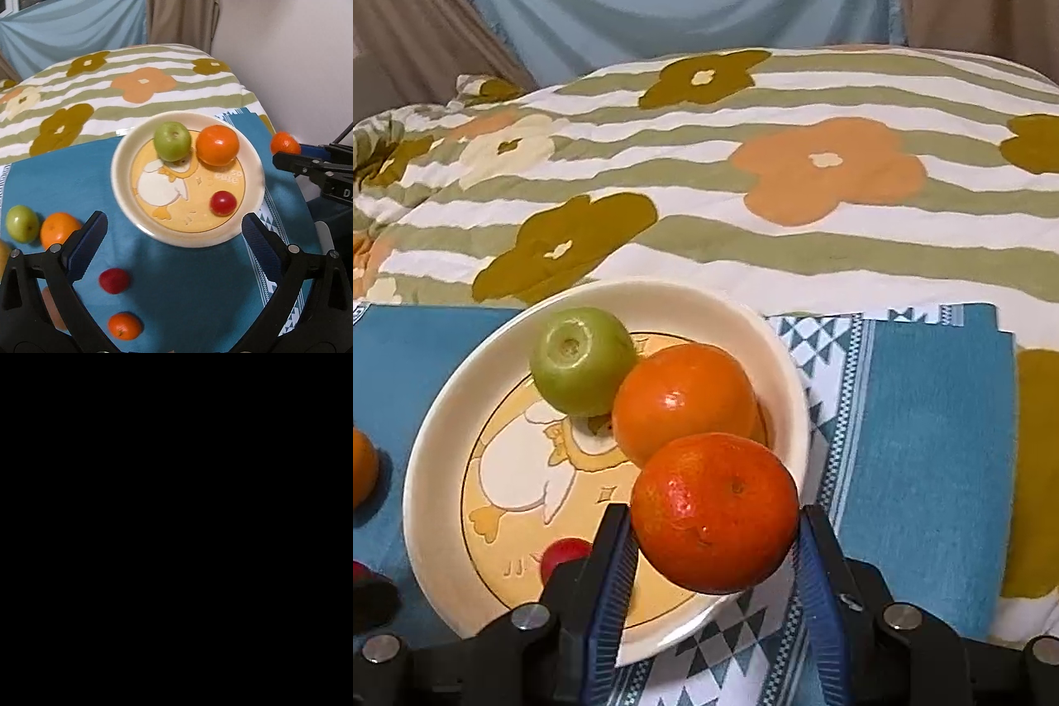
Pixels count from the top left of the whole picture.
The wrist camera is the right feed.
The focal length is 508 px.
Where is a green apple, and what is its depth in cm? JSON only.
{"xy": [583, 362], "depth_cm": 22.1}
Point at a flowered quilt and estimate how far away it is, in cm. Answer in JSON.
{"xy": [793, 193], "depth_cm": 64.2}
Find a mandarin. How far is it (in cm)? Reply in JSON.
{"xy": [715, 512], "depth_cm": 10.4}
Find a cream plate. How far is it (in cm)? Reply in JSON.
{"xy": [438, 458], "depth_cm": 23.9}
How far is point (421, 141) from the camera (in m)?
1.106
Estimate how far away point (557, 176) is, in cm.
84.9
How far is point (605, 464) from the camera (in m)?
0.237
